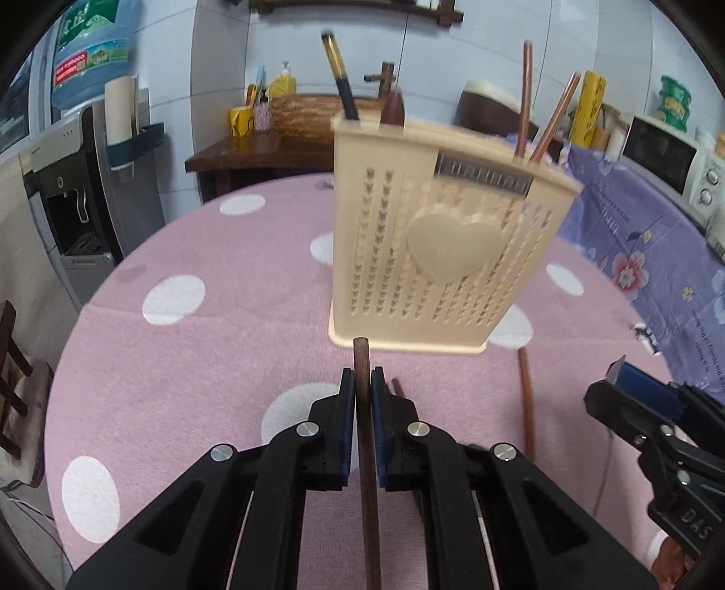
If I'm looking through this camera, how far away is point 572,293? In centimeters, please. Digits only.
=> 30.5
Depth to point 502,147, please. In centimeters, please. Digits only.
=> 16.2
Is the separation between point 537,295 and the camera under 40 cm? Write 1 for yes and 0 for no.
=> 1
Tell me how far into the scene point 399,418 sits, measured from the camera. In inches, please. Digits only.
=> 3.3
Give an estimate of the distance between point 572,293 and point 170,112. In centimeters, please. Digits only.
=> 100.7
